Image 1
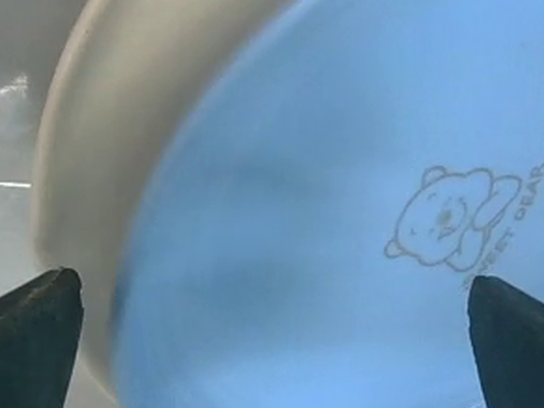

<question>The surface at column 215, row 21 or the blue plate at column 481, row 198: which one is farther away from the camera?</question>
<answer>the blue plate at column 481, row 198</answer>
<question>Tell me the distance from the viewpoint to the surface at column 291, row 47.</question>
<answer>14.4 cm</answer>
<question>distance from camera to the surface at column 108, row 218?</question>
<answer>15.6 cm</answer>
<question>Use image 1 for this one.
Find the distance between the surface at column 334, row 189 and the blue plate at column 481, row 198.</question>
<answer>4.9 cm</answer>
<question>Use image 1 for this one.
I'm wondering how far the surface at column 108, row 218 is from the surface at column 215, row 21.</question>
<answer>4.7 cm</answer>
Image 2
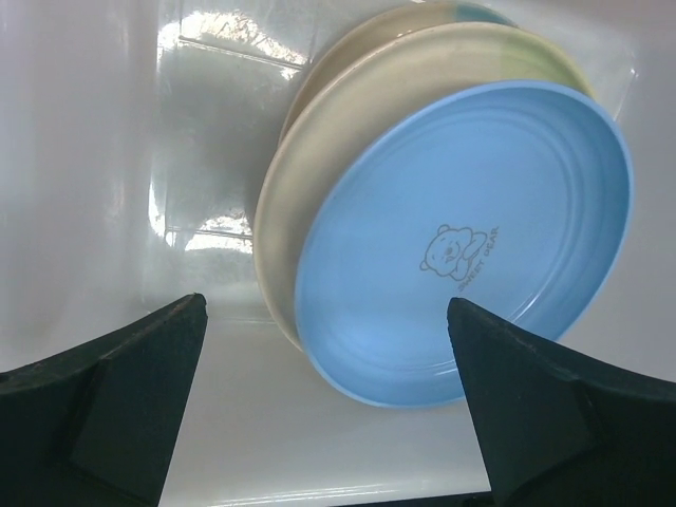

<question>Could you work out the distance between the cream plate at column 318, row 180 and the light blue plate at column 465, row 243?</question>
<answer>9.8 cm</answer>
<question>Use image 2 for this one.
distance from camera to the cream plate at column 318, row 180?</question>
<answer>19.5 cm</answer>
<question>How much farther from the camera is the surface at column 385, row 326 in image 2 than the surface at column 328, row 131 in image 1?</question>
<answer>7.8 cm</answer>
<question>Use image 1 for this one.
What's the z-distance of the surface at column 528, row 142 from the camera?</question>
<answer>19.5 cm</answer>
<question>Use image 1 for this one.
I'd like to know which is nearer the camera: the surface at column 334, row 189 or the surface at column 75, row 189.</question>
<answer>the surface at column 75, row 189</answer>
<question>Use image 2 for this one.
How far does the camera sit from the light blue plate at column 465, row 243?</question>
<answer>23.9 cm</answer>
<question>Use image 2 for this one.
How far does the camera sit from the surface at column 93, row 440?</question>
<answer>8.1 cm</answer>
